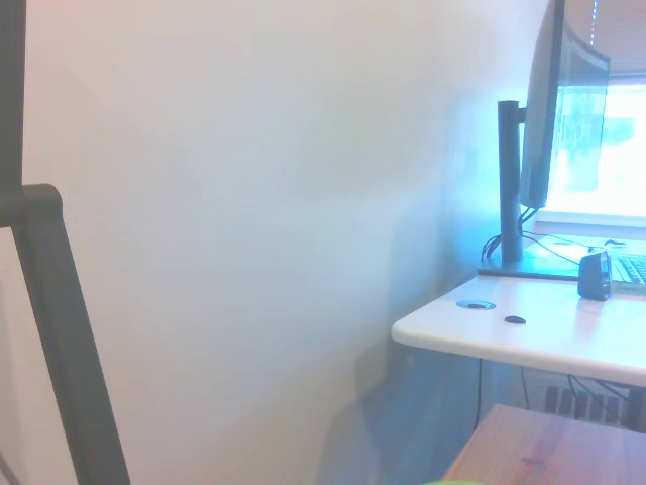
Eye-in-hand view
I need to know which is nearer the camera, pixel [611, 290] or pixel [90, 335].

pixel [90, 335]

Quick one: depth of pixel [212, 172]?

67.1 cm

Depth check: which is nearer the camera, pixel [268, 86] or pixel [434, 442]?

pixel [268, 86]

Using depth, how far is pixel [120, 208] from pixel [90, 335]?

19.6 cm

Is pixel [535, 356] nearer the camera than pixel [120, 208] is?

nope

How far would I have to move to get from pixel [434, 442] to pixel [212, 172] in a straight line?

107.4 cm

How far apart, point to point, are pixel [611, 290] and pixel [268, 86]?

80.1 cm

